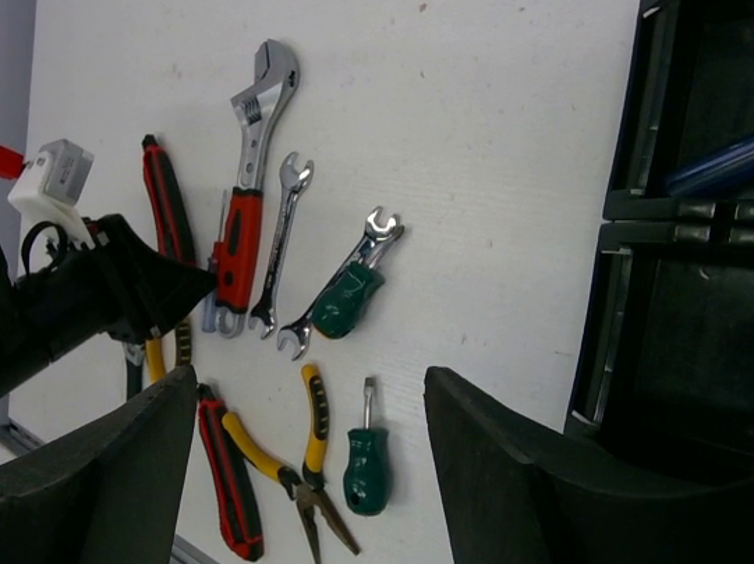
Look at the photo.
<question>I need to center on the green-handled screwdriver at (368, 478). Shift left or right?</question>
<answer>Right</answer>
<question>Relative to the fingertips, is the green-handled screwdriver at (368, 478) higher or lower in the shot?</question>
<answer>Lower</answer>
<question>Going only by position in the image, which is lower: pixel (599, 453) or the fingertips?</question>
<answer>Pixel (599, 453)</answer>
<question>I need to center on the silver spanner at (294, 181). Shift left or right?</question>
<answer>Left</answer>
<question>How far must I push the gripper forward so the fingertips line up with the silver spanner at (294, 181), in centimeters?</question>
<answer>About 28.3 centimeters</answer>
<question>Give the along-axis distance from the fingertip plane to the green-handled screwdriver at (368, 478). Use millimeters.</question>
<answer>About 76 millimeters</answer>
